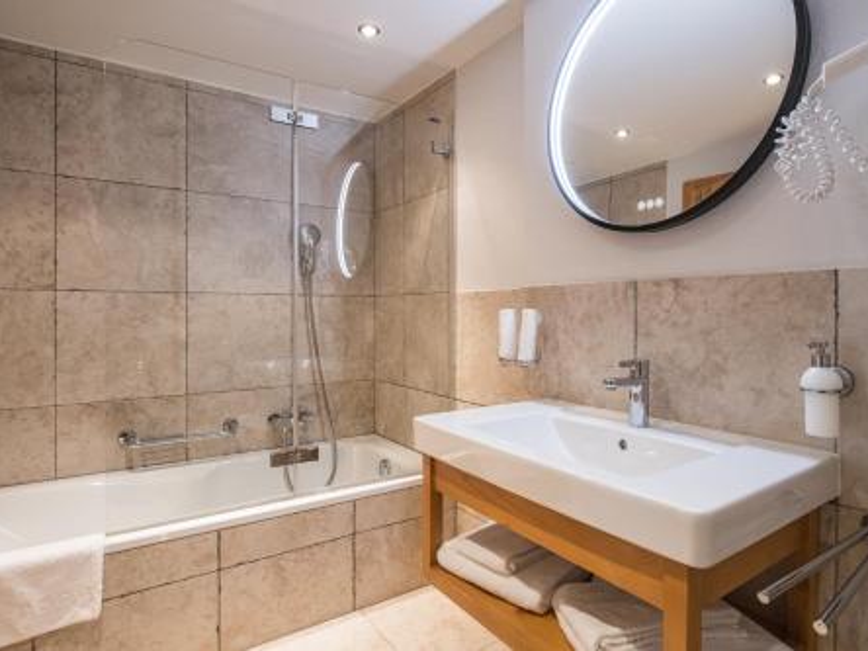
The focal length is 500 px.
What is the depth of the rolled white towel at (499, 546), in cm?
130.2
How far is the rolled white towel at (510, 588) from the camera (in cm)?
121.2
